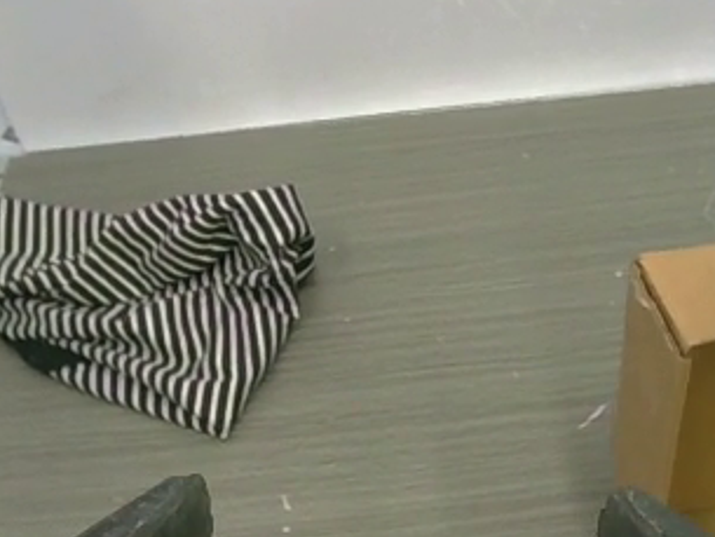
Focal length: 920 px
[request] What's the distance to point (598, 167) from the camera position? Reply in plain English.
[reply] I'd estimate 27.4 in.
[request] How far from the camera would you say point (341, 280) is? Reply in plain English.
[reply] 25.3 in or so.
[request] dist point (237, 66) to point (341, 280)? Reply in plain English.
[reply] I'd say 9.0 in.
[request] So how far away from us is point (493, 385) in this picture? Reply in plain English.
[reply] The camera is 21.9 in from point (493, 385).
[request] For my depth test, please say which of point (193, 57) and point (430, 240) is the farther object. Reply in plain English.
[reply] Point (193, 57) is more distant.
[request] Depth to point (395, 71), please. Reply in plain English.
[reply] Maybe 30.6 in.
